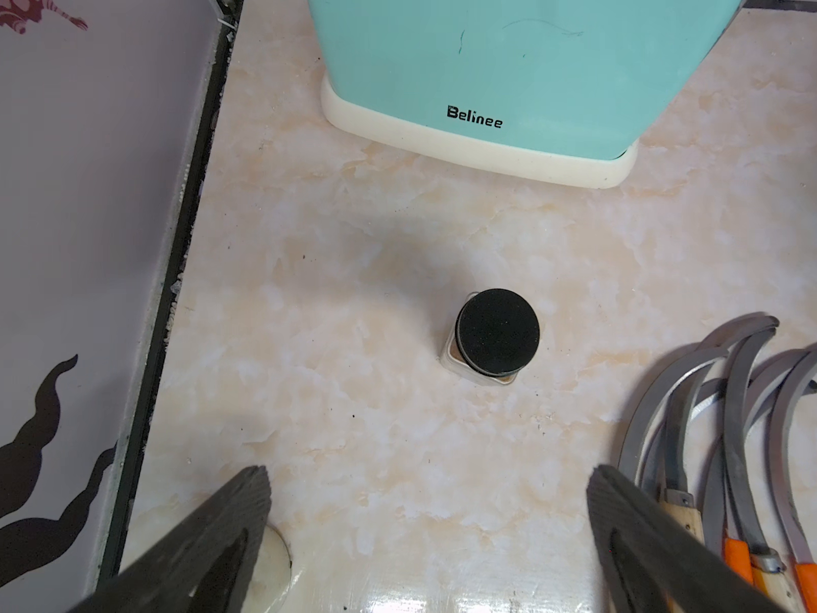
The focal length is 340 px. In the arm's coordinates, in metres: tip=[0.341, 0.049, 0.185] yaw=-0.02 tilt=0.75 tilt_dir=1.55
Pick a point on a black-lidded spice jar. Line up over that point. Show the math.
Black-lidded spice jar: at (498, 330)
Going straight down, the gripper lands at: (424, 430)
Gap right in the image ≈ 0.038 m
Gap up in the image ≈ 0.053 m
Image right, in the arm's axes = (cos(yaw), sin(yaw)) = (cos(-0.02), sin(-0.02)) = (1.000, -0.020)
Image up, in the arm's axes = (-sin(yaw), cos(yaw)) = (0.020, 1.000)
Move = gap right × image right + gap up × image up = 0.038 × (1.000, -0.020) + 0.053 × (0.020, 1.000) = (0.039, 0.052) m
New position = tip + move = (0.341, 0.049) + (0.039, 0.052) = (0.380, 0.101) m
Distance to move = √(0.039² + 0.052²) = 0.065 m
Lined up to begin with (within 0.02 m)? 0.065 ≥ 0.02, so no
